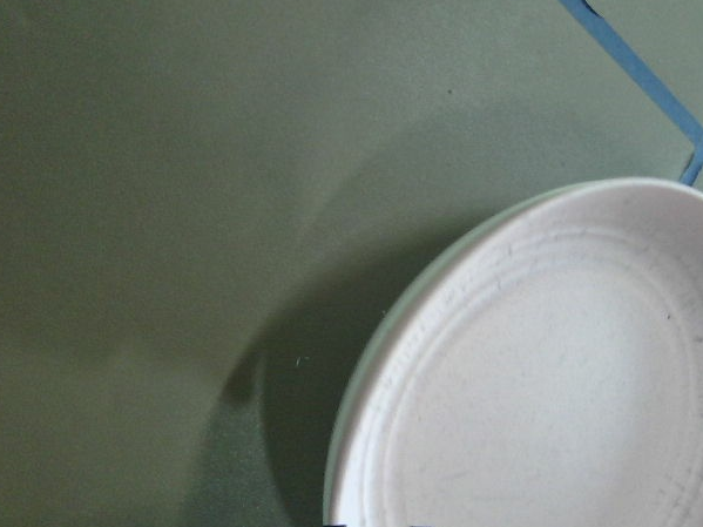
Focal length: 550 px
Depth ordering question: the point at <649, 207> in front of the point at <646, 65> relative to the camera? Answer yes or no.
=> Yes
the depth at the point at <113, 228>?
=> 17.6 cm
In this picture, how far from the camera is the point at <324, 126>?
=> 20.2 cm
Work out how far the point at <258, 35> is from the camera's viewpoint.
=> 18.7 cm
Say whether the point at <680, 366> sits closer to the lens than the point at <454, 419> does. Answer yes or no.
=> No
